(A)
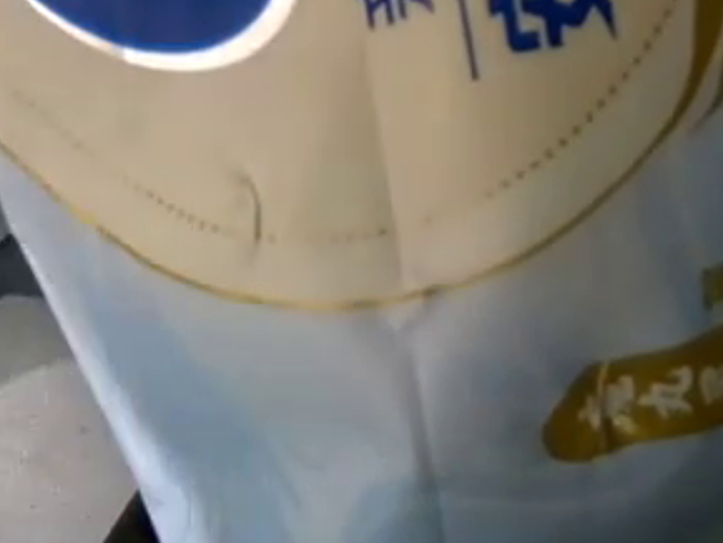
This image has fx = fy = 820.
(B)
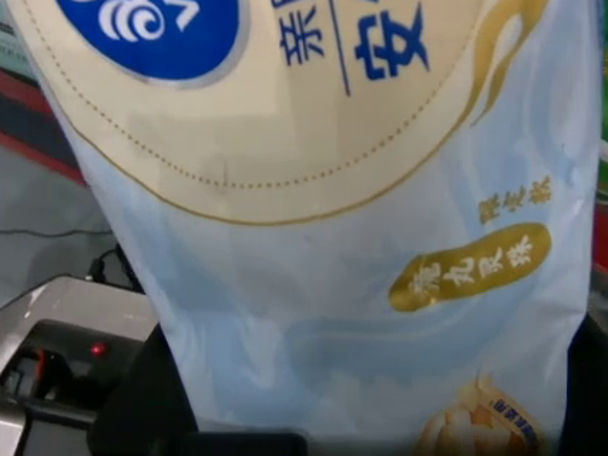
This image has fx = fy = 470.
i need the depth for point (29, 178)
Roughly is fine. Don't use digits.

One hundred nineteen centimetres

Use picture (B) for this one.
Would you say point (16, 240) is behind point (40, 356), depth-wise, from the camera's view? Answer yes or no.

Yes

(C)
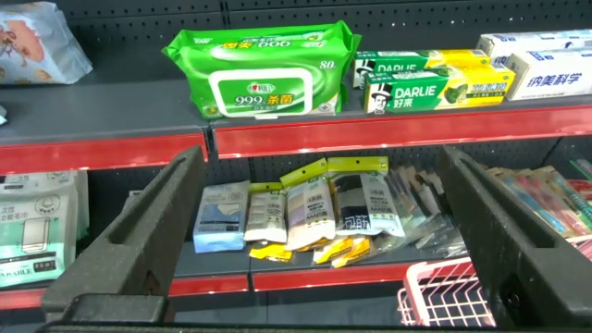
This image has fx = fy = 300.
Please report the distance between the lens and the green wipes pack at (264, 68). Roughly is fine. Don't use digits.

Thirty-three centimetres

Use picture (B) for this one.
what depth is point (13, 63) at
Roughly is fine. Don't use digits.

Sixty-nine centimetres

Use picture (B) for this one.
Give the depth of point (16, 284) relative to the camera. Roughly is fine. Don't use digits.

One hundred eighteen centimetres

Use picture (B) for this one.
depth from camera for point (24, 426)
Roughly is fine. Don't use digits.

Twenty-nine centimetres

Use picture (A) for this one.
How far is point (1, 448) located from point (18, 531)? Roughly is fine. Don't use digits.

Two centimetres

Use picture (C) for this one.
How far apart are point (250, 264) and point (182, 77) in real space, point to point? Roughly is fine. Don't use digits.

Forty-three centimetres

